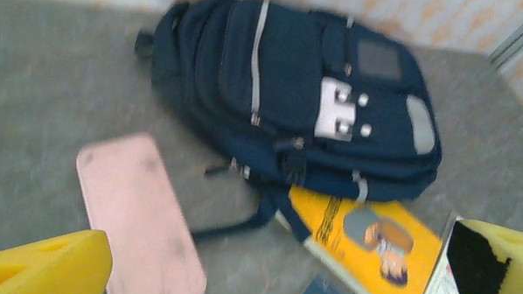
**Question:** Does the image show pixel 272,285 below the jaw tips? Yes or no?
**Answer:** yes

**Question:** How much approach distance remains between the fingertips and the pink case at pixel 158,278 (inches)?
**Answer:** 6.4 inches

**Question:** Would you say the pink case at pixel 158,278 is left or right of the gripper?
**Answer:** left

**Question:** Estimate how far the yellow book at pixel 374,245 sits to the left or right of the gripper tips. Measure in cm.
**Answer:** right 12.6 centimetres

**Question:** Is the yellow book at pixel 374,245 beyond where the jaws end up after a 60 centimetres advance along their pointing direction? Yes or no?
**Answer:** no

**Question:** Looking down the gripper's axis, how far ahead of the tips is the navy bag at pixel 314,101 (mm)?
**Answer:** 391 millimetres

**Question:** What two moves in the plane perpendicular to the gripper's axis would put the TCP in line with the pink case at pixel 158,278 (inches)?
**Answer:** left 4.6 inches, then down 8.9 inches

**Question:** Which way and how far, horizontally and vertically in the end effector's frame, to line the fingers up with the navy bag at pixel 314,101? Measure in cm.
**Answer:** right 5.2 centimetres, then down 13.5 centimetres

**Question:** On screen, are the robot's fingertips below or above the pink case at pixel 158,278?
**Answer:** above

